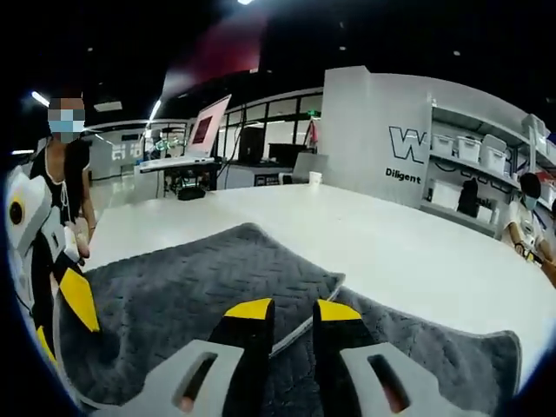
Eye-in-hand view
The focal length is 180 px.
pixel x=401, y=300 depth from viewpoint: 7.4 in.
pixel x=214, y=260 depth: 9.2 in.
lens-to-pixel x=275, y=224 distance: 16.1 in.
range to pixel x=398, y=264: 10.9 in.
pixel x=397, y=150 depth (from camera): 82.8 in.
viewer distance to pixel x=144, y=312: 4.6 in.
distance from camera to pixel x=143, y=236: 10.6 in.
